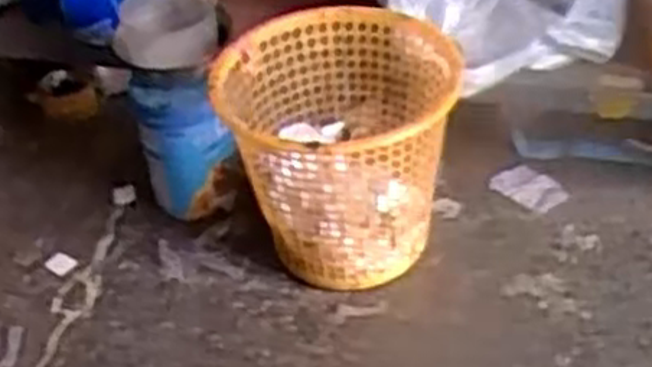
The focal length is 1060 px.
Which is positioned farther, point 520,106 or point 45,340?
point 520,106

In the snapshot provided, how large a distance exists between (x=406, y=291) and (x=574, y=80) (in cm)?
35.5

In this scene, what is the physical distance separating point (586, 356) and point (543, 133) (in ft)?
1.222

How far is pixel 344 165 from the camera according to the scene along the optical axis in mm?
1143

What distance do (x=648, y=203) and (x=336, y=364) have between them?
0.471 meters

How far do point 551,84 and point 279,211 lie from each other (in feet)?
1.280

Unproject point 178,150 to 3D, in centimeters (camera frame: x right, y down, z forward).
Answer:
(-18.5, -4.0, 134.6)

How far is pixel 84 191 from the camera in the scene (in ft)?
4.825

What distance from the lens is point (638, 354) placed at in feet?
3.855

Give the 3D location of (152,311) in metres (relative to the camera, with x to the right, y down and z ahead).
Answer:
(-0.210, 0.155, 1.282)

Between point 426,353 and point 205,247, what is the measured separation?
1.063 feet

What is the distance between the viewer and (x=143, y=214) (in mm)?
1418

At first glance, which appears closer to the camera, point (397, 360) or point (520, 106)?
point (397, 360)

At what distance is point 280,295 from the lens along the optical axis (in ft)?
4.253

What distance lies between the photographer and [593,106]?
4.316ft

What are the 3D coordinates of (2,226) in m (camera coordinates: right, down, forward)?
(-0.439, 0.059, 1.459)

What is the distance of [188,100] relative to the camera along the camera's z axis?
1294 mm

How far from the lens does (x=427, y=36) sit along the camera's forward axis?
4.225 ft

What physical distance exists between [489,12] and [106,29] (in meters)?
0.507

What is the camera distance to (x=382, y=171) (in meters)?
1.158
